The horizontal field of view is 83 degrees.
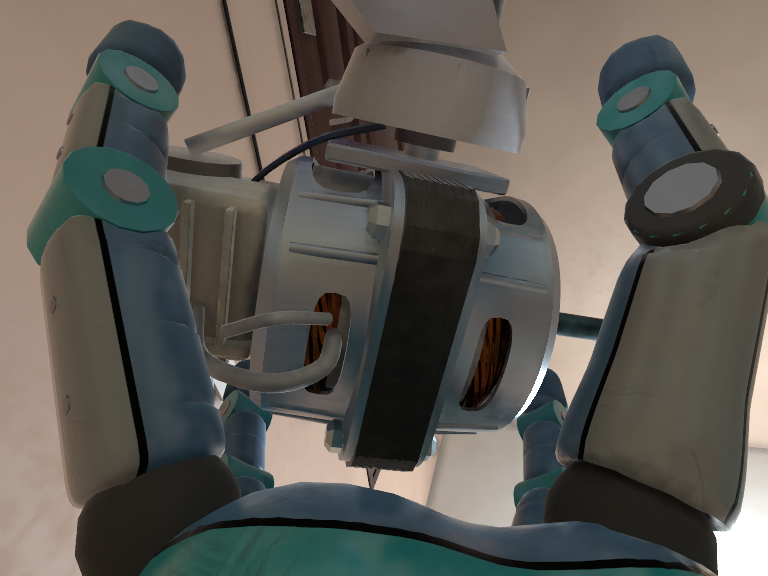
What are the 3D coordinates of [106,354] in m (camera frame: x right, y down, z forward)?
(-0.030, 0.007, 0.047)

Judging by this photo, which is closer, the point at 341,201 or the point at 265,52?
the point at 341,201

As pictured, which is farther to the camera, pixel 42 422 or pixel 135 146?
pixel 42 422

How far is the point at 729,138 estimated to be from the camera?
1.443 metres

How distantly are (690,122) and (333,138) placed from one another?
0.073m

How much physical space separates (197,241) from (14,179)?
35.6 centimetres

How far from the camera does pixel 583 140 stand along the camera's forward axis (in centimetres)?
156.4

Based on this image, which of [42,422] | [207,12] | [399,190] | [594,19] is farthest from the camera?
[594,19]

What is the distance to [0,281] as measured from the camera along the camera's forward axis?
325 millimetres

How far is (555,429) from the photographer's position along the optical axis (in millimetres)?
129

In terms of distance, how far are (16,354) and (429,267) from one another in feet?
1.278

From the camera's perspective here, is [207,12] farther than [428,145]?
Yes

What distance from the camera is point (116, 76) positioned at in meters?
0.072

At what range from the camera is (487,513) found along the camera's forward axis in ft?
5.593

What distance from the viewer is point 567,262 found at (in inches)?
69.00

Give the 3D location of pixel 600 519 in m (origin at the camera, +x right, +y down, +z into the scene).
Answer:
(0.021, 0.023, 0.042)

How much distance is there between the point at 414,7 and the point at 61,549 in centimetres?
48.6

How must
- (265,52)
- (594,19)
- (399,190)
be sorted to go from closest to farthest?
1. (399,190)
2. (265,52)
3. (594,19)

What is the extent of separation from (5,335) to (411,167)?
1.235 feet

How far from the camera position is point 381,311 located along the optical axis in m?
0.087

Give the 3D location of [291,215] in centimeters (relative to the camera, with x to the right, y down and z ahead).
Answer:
(-1.9, -1.5, 9.1)

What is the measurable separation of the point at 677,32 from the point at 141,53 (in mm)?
1788

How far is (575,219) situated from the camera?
1.679 meters
